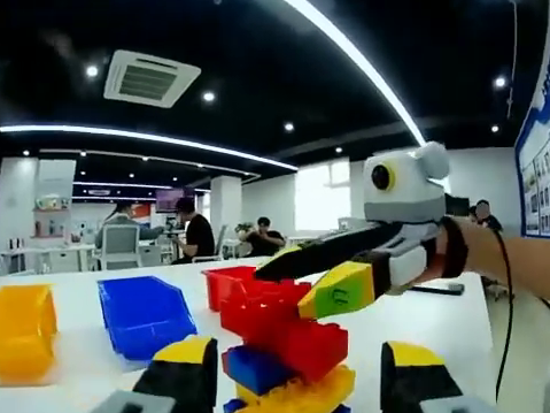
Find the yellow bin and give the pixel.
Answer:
[13, 333]

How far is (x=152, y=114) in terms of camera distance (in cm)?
319.6

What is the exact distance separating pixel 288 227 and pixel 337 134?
8.473 ft

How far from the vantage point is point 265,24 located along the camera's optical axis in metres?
1.827

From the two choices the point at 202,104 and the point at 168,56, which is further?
the point at 202,104

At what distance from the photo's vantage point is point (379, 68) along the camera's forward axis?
2.166 meters

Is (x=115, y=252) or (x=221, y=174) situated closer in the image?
(x=115, y=252)

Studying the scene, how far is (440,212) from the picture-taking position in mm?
179

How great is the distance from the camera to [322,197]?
5662 millimetres

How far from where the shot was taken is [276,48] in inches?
87.09

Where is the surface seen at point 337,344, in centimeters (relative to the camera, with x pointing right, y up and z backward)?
(3.5, -7.8, -11.9)

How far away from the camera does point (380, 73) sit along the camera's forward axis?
2.146 meters

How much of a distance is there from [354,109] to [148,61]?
118.07 inches

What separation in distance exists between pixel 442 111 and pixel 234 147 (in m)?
3.913

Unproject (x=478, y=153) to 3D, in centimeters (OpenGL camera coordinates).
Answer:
(387.4, 117.0, -339.6)

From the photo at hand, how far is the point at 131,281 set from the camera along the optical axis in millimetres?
356

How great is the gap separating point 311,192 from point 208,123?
304.3cm

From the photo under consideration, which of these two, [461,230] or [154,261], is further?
[154,261]
